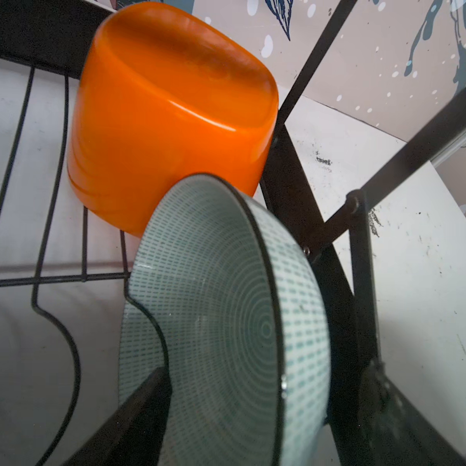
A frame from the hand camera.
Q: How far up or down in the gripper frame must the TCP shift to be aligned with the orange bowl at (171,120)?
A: Around 7.6cm up, I think.
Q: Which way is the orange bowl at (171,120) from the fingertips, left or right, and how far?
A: Just about 3.7cm left.
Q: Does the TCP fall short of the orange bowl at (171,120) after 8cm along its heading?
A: No
